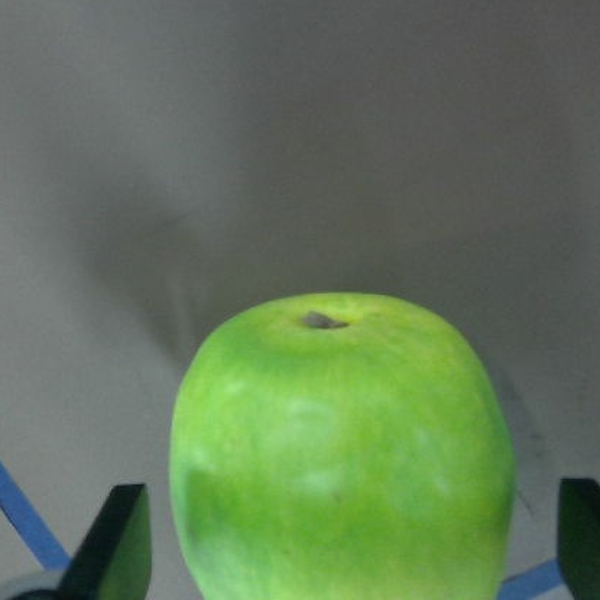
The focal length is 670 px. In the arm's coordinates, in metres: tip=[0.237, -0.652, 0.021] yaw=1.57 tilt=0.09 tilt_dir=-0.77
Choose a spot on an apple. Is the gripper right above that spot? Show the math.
Apple: at (343, 463)
Spot straight below the gripper: (349, 495)
Gap right in the picture ~ -0.002 m
Gap up in the picture ~ 0.020 m
Picture right, in the arm's axes = (cos(yaw), sin(yaw)) = (cos(1.57), sin(1.57)) = (0.001, 1.000)
Picture up, in the arm's axes = (-sin(yaw), cos(yaw)) = (-1.000, 0.001)
Move = gap right * picture right + gap up * picture up = -0.002 * (0.001, 1.000) + 0.020 * (-1.000, 0.001) = (-0.020, -0.002) m
Goal = tip + move = (0.237, -0.652) + (-0.020, -0.002) = (0.217, -0.654) m
Distance to move = sqrt((-0.020)**2 + (-0.002)**2) = 0.02010 m
Lined up (within 0.02 m)? 0.02010 >= 0.02, so no
